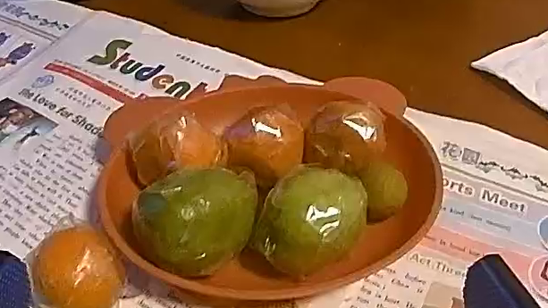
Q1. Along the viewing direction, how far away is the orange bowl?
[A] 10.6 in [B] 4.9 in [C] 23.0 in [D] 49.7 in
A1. [A]

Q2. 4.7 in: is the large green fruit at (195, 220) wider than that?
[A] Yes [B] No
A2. [B]

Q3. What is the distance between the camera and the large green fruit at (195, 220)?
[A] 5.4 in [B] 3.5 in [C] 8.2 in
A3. [C]

